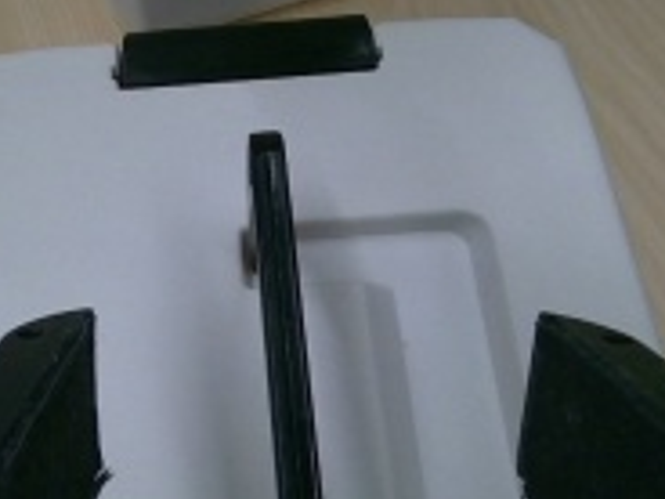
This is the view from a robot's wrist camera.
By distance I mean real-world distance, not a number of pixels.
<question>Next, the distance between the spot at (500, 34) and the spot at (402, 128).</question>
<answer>41 mm</answer>
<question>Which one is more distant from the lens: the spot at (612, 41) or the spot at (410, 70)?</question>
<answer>the spot at (612, 41)</answer>
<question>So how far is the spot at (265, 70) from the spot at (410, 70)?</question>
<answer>38 mm</answer>
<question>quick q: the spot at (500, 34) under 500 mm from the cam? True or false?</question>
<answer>true</answer>
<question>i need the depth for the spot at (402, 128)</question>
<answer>205 mm</answer>
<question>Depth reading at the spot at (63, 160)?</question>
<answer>192 mm</answer>
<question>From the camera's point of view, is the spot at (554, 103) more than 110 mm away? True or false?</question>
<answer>true</answer>
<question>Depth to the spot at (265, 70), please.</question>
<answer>207 mm</answer>
